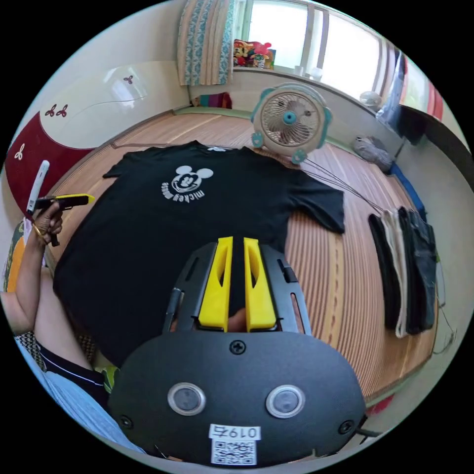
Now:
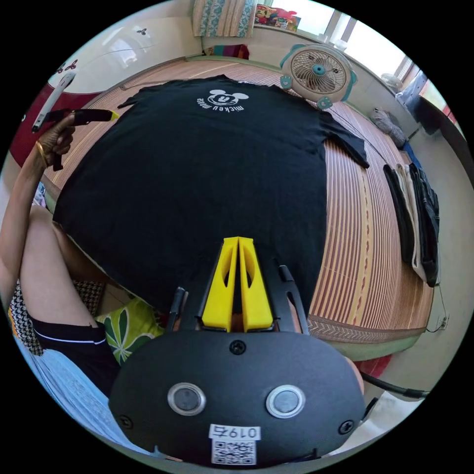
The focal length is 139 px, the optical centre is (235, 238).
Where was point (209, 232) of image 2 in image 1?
hidden
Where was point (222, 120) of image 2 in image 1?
[181, 216]
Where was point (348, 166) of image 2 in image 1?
[318, 240]
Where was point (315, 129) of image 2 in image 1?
[280, 203]
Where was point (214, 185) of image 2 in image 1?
[167, 300]
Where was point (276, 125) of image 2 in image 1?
[234, 212]
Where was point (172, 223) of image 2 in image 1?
[139, 329]
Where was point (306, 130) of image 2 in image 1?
[269, 209]
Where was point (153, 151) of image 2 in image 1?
[122, 254]
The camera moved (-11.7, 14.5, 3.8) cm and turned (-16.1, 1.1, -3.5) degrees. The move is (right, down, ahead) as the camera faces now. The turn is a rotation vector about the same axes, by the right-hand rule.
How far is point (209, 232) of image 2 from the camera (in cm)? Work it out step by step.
Match in image 1: hidden, so can't triangulate
Depth ~ 22.6 cm
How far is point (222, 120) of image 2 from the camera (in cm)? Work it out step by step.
Match in image 1: (181, 216)
Lens distortion: too large to triangulate
Depth ~ 29.3 cm
